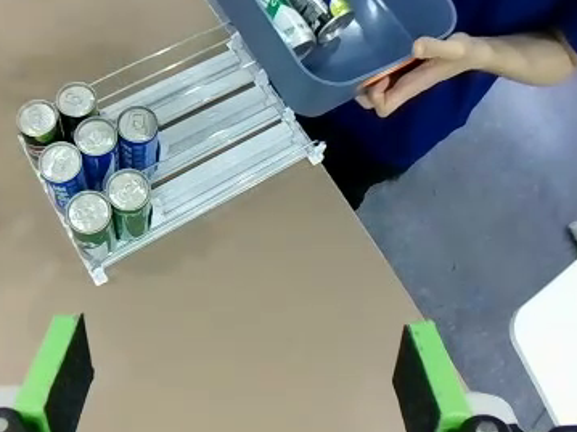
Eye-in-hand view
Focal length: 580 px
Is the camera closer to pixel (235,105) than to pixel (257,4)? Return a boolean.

false

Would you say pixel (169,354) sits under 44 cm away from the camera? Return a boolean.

false

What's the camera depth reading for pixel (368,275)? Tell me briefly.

About 82 cm.

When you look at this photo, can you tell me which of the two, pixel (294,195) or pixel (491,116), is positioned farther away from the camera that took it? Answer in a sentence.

I think pixel (491,116).

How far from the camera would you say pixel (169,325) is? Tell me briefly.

About 74 cm from the camera.

